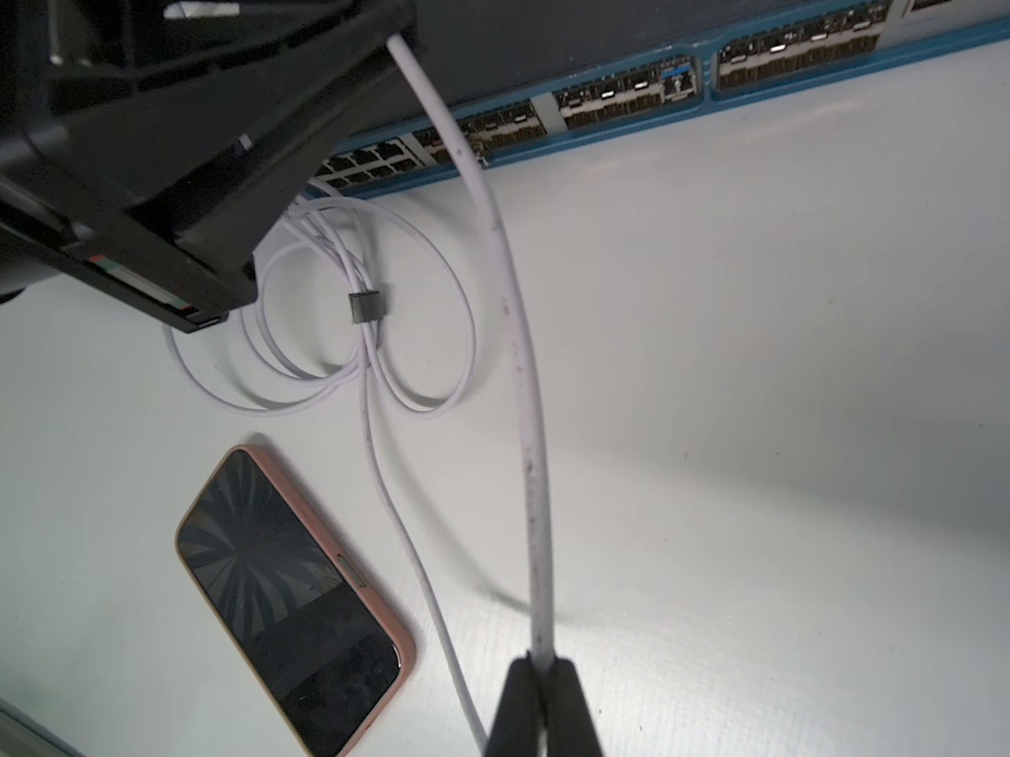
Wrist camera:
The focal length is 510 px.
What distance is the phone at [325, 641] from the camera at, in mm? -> 253
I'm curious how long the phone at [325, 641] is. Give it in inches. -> 5.9
